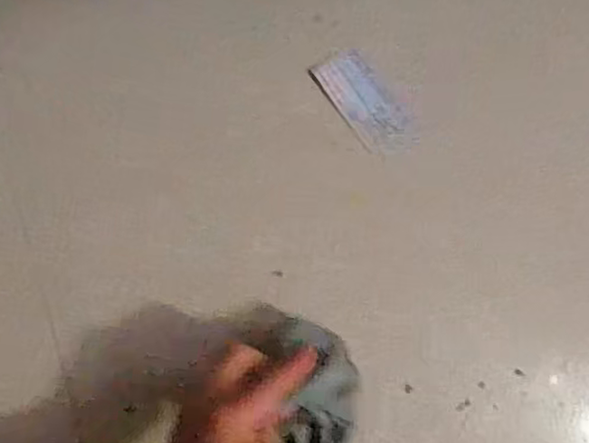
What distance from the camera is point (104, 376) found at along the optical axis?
1.770ft

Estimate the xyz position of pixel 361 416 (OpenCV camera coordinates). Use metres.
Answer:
(0.059, 0.170, 0.559)

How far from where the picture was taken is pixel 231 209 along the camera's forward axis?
22.23 inches

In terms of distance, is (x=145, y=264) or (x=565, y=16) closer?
(x=145, y=264)

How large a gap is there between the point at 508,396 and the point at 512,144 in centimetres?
23.5

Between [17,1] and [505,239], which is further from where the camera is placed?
[505,239]

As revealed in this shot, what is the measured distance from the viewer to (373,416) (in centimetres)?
56.4

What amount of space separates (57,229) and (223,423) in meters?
0.219

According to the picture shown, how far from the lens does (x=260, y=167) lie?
0.565m

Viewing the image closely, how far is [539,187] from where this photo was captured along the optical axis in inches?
23.59

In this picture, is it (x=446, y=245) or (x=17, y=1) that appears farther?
(x=446, y=245)

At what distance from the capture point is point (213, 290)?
1.843 ft

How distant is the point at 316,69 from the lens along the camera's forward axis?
56.8cm

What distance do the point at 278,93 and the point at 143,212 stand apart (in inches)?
6.14

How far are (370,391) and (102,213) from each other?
0.278 meters

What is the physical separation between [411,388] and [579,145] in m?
0.284

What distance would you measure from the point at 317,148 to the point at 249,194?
73mm

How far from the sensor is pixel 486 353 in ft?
1.895

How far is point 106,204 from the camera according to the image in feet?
1.799

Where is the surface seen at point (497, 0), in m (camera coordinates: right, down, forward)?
(0.195, -0.212, 0.608)

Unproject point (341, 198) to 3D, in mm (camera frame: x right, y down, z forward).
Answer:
(42, -20, 570)
